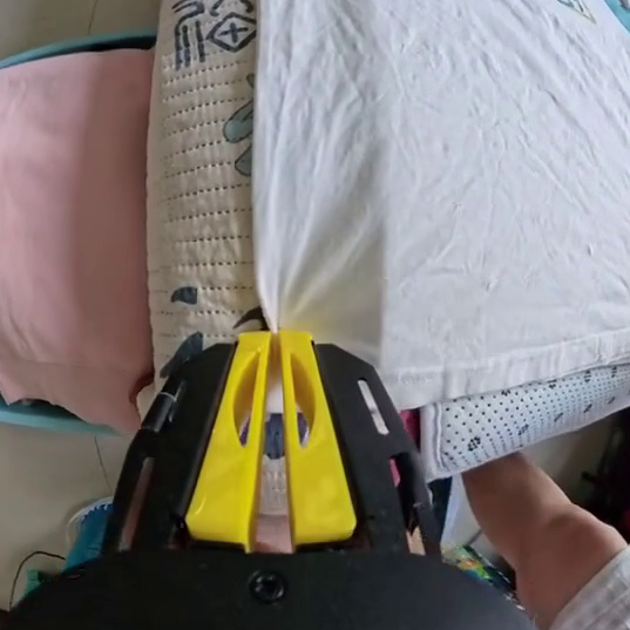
the depth at the spot at pixel <296, 297>? Answer: 221 mm
How much distance separates the camera from the spot at pixel <478, 181>? Answer: 230 mm
Work out how far the spot at pixel <446, 404> is from the camera's viewpoint. Answer: 239 mm
What's the spatial distance between the spot at pixel <446, 404> and the spot at pixel <379, 561>? Answer: 211 mm
Is the spot at pixel <331, 126> nearer the camera than the spot at pixel <379, 561> is? (Y/N) Answer: N
Is the separation between the spot at pixel <173, 562> and the camera under 30 mm? (Y/N) Answer: N
How far away does the spot at pixel <480, 402> sit from the point where this was shot? Answer: 250 mm
I want to know how far the spot at pixel <478, 181> is from the spot at pixel <173, 562>. Answer: 281 mm
